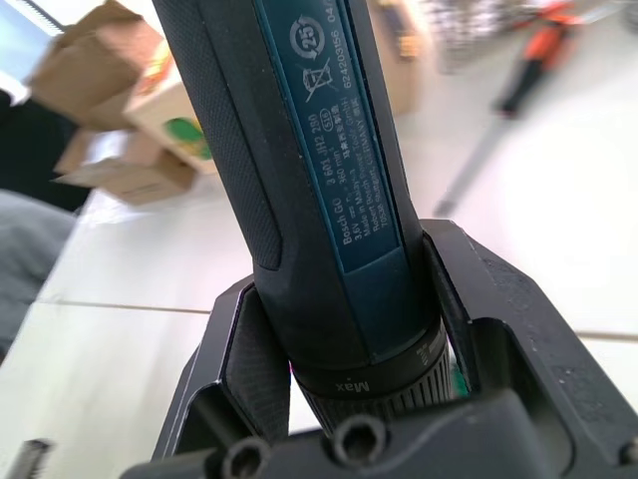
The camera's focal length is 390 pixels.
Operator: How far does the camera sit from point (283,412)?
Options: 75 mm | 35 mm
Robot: 75 mm
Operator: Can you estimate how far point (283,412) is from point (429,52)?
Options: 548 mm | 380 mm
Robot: 380 mm
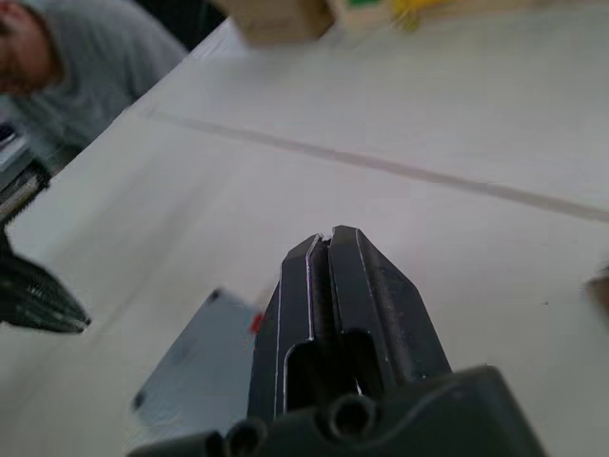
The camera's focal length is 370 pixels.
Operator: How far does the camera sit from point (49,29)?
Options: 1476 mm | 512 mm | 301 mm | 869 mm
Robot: 869 mm
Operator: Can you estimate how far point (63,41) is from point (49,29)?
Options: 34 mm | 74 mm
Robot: 34 mm
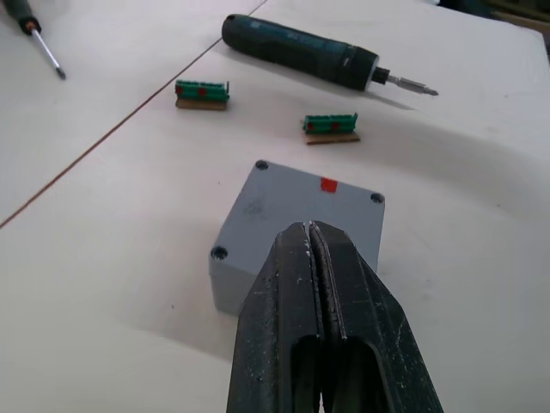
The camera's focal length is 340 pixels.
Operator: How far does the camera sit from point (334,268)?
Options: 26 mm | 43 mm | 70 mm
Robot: 70 mm
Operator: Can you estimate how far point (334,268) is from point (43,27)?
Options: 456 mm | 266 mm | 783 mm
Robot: 456 mm
